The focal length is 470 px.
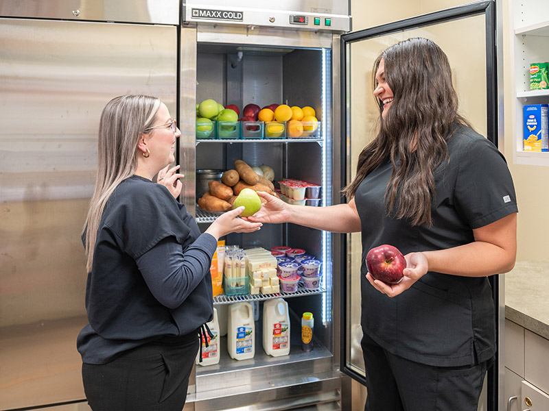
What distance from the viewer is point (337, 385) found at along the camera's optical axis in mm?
2336

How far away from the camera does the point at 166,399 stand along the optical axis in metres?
1.44

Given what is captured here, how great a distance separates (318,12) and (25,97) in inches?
51.1

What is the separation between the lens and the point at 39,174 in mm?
1905

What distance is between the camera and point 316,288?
2418 mm

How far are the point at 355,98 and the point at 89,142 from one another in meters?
1.18

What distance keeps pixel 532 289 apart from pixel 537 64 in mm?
871

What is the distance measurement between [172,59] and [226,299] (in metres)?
1.12

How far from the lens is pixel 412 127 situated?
1378 mm

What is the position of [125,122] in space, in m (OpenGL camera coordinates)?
(-0.45, 0.25, -1.42)

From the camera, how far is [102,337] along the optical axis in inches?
53.7

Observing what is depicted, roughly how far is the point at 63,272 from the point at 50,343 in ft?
1.00

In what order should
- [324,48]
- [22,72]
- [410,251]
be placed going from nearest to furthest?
[410,251] → [22,72] → [324,48]

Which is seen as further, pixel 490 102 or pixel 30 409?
pixel 30 409

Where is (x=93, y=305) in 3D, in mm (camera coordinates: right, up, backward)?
(-511, -284, -1336)

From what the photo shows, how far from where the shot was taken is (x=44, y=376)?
198 cm

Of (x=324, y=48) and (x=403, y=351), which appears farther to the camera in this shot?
(x=324, y=48)

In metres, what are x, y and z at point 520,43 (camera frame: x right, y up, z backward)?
(0.97, 0.64, -1.87)

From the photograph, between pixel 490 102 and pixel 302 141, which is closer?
pixel 490 102

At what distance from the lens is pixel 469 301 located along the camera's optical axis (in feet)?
4.35

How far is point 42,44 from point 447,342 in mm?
1811

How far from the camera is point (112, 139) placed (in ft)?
4.67

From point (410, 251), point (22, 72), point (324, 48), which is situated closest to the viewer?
point (410, 251)
